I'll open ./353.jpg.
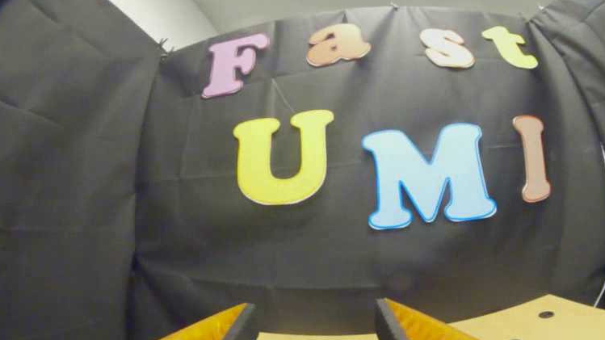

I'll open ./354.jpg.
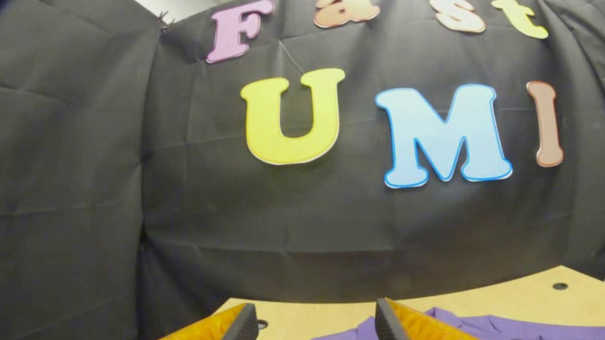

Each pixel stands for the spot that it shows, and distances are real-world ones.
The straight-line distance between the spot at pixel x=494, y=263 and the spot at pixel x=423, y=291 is 10.0 inches.
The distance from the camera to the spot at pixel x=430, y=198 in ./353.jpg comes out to 24.2 inches.
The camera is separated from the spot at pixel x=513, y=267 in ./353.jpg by 19.6 inches.
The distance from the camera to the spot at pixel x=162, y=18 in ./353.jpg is 49.5 inches.
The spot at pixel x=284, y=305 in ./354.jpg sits 27.3 inches from the camera.
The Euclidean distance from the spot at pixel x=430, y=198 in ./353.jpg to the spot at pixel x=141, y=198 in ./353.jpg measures 40.6 inches.
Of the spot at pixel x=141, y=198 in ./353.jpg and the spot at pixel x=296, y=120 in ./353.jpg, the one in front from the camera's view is the spot at pixel x=296, y=120 in ./353.jpg.
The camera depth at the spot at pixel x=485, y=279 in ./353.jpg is 20.8 inches.
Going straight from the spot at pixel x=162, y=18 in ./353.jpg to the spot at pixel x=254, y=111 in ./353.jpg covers 51.2 inches.
